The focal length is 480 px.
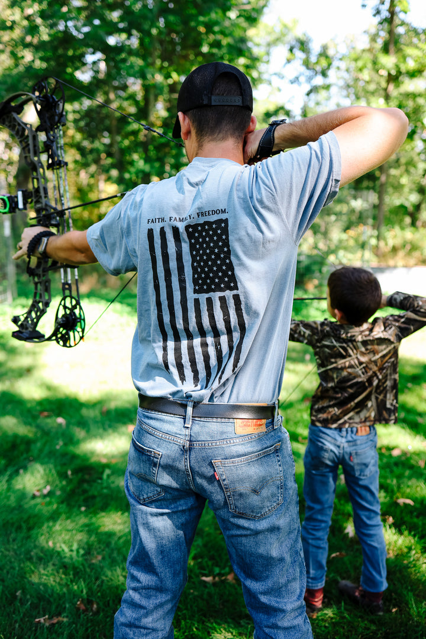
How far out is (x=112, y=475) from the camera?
11.4 feet

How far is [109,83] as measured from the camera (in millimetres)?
11242

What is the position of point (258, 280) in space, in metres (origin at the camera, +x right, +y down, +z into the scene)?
(0.13, -0.11, 1.37)

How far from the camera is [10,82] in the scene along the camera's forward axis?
422 inches

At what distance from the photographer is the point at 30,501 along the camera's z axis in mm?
3170

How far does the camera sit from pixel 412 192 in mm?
23797

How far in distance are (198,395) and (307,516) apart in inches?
54.1

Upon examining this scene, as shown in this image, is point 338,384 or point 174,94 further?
point 174,94

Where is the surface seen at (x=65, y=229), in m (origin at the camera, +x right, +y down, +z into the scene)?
(-0.75, -0.46, 2.47)

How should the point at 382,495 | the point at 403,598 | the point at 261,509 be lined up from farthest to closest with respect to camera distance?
the point at 382,495
the point at 403,598
the point at 261,509

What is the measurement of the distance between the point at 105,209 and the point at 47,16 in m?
5.47

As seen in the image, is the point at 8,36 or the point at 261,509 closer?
the point at 261,509

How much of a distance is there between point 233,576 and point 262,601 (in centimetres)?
136

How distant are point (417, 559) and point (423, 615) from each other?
1.29 ft

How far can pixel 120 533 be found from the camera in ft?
9.46

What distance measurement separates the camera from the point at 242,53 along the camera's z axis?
10969 mm

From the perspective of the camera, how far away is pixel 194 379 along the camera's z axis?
1429mm

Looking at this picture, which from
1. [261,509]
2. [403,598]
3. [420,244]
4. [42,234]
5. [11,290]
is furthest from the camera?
[420,244]

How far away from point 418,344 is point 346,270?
5528 millimetres

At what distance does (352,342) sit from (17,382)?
13.2 feet

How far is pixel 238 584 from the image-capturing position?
257 centimetres

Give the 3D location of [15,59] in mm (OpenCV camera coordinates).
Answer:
(-4586, -6037, 11188)

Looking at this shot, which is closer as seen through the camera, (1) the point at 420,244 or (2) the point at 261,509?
(2) the point at 261,509
